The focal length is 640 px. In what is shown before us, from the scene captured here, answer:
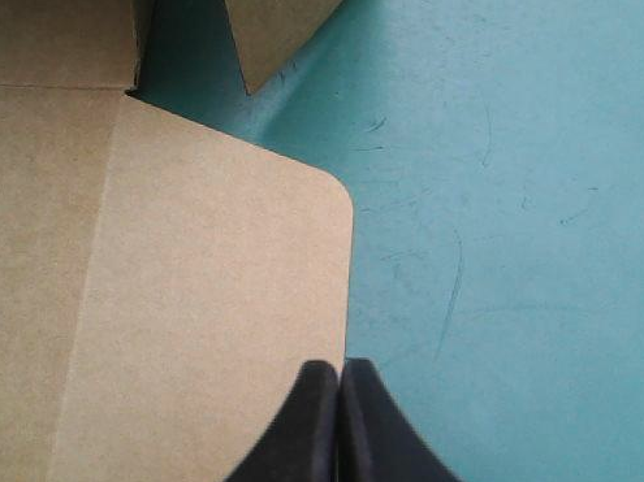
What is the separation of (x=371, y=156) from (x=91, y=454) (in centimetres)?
15.4

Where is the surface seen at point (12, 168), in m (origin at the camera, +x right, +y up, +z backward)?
(-0.125, 0.030, -0.263)

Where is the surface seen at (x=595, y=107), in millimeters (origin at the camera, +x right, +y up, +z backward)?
(114, 56, -268)

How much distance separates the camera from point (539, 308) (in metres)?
0.244

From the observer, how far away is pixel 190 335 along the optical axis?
0.794ft

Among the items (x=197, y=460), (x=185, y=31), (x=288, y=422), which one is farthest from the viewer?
(x=185, y=31)

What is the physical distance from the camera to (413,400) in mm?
235

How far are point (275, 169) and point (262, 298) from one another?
54 mm

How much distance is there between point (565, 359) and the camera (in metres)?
0.238

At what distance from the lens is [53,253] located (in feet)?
0.826

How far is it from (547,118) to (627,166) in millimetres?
37

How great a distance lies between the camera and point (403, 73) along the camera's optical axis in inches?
10.80

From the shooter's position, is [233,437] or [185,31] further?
[185,31]

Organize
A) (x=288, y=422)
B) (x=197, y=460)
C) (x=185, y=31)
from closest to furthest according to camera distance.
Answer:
1. (x=288, y=422)
2. (x=197, y=460)
3. (x=185, y=31)

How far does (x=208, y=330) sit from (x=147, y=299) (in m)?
0.027

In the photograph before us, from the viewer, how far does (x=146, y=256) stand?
251 mm

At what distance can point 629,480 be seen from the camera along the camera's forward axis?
0.225 meters

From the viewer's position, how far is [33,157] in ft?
0.868

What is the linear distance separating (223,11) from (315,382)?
0.223 m

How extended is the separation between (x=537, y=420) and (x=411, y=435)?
16.0 cm

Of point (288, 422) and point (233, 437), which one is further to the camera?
point (233, 437)

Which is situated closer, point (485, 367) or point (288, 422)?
point (288, 422)

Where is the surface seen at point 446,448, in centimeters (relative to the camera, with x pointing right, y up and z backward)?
(4.4, -7.4, -23.0)
